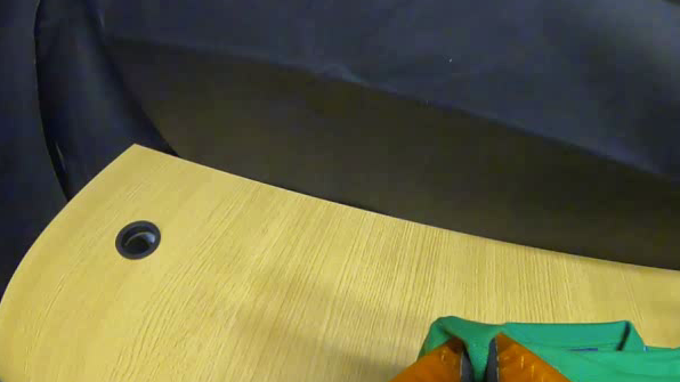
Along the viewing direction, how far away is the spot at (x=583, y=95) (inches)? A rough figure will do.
9 inches
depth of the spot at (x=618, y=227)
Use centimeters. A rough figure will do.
30 centimeters
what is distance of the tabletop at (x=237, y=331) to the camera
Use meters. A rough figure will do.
0.30 meters
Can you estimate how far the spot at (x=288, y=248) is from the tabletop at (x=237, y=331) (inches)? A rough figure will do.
5 inches
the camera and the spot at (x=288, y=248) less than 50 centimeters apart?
yep
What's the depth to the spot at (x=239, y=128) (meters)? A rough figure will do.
0.37 meters
